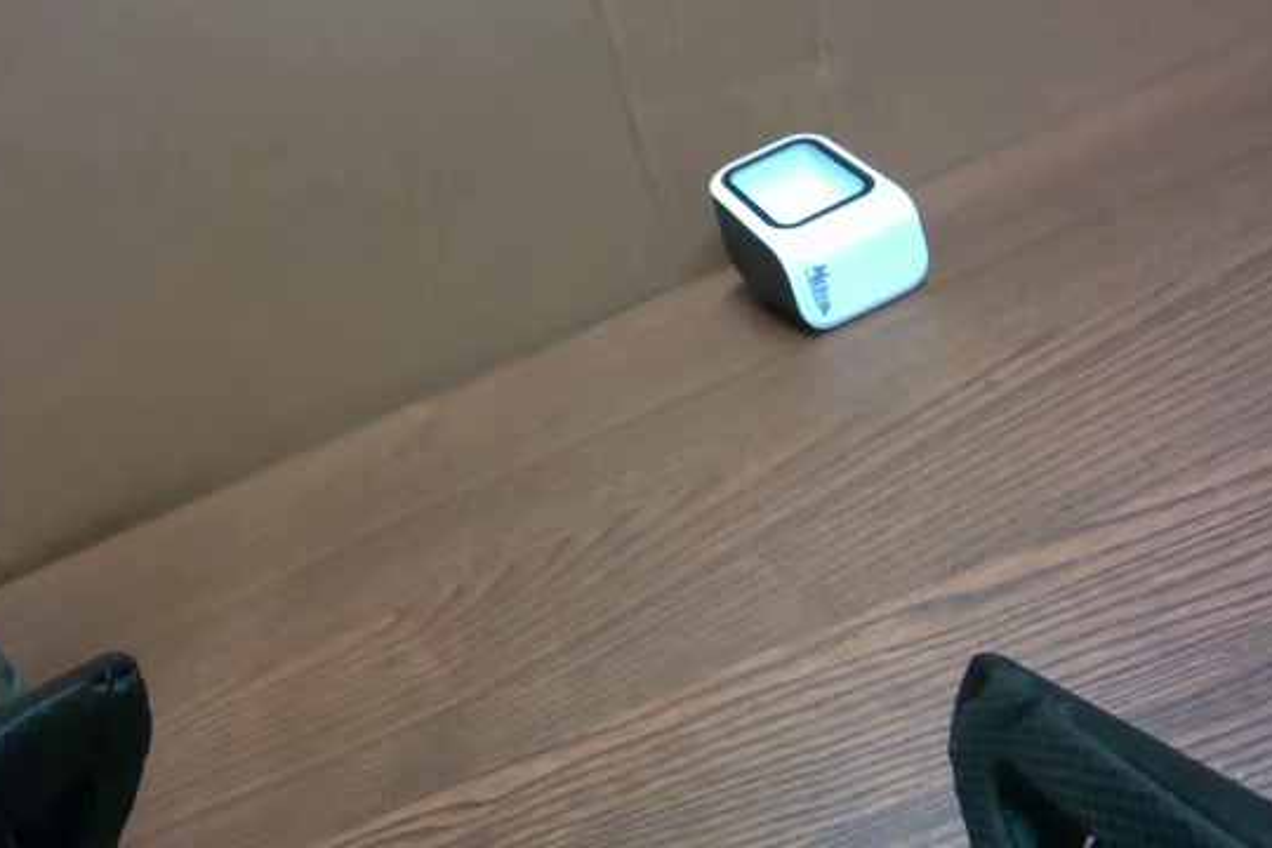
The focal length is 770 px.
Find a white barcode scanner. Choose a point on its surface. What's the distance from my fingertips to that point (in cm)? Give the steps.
Where the fingertips would meet: pixel (527, 696), depth: about 9.5 cm
White barcode scanner: pixel (823, 234), depth: about 45.9 cm
Ahead = object depth - fingertip depth = 45.9 - 9.5 = 36.4 cm
Right of the fingertips: about 17.4 cm
Down from the fingertips: about -14.9 cm
Straight-line distance = sqrt(ahead^2 + right^2 + down^2) = sqrt(36.4^2 + 17.4^2 + (-14.9)^2) = 43.0 cm
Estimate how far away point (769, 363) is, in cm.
47.4
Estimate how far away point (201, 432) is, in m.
0.654
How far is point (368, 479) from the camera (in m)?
0.554
